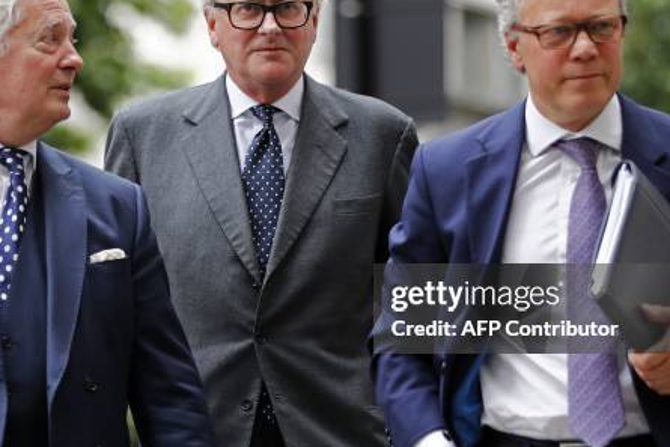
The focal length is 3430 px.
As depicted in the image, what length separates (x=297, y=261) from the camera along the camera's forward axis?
34.6 feet

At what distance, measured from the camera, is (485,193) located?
8.47 m

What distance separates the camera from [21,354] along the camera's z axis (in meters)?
8.76

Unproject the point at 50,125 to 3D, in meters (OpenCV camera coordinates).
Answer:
(-0.76, -0.26, 9.18)

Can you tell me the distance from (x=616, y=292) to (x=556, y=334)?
1.99 feet

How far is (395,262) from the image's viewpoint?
28.8 feet

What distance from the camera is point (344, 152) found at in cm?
1091

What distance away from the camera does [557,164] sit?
8.47 meters

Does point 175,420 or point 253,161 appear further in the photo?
point 253,161

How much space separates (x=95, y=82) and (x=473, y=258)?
107ft

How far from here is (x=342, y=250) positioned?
10643 mm

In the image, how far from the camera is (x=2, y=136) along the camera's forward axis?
912cm

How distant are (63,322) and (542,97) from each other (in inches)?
54.5

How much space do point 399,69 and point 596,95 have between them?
12427 mm

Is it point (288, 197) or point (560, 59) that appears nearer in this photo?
point (560, 59)

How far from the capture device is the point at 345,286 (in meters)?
10.6

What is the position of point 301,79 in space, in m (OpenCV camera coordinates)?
(-0.11, -0.46, 11.02)

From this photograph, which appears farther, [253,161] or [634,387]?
[253,161]

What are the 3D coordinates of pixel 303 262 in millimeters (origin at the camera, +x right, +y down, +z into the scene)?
(-97, 121, 10560)

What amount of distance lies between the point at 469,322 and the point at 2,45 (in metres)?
1.56

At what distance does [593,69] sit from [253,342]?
8.31 feet
